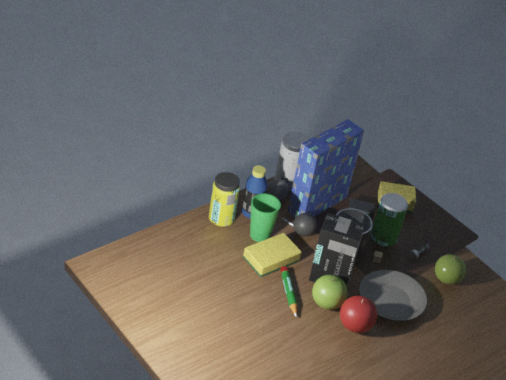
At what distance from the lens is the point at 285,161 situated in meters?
2.578

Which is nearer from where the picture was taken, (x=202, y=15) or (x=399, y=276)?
(x=399, y=276)

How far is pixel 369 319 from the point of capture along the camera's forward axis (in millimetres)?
2266

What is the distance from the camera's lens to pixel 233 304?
232.6 centimetres

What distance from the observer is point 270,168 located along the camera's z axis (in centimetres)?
380.4

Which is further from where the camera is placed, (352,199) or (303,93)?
(303,93)

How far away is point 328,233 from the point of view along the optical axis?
2.305m

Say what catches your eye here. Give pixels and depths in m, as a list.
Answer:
- jar (224, 199): 2.445 m
- marker (288, 289): 2.358 m

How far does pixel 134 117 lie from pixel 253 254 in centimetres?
163.4

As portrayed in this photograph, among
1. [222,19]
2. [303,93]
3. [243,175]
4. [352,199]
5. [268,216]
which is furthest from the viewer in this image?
[222,19]

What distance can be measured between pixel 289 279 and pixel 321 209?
0.269 m

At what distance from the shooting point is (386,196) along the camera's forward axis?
2.481 metres

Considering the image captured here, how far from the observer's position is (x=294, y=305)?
7.627 ft

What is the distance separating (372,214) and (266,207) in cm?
28.2

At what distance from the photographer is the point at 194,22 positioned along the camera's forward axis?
4.469 meters

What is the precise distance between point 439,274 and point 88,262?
0.809m

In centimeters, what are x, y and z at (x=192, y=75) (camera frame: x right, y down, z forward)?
(-24.1, -45.6, 417.4)

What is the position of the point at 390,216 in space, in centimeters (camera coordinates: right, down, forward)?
(32.4, 6.2, 246.2)
